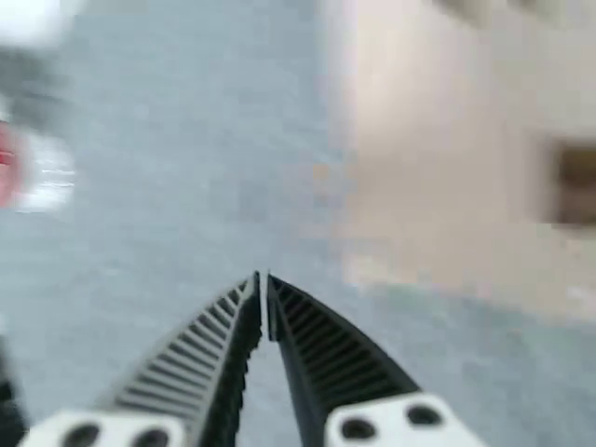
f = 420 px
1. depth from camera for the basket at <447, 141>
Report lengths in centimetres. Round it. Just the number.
16
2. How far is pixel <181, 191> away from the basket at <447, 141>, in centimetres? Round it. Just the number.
12
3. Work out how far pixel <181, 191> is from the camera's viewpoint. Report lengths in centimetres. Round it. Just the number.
21
